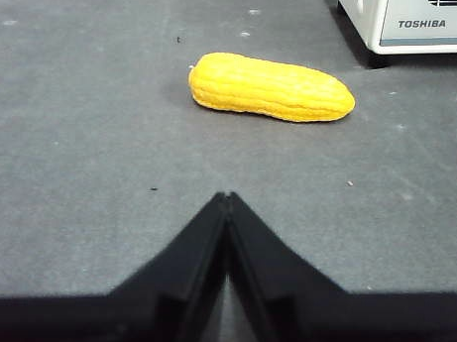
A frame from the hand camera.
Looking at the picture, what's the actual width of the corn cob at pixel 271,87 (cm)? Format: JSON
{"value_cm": 4.3}
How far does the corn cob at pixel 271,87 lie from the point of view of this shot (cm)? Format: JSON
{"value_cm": 35.2}
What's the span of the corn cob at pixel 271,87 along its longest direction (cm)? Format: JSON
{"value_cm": 13.6}
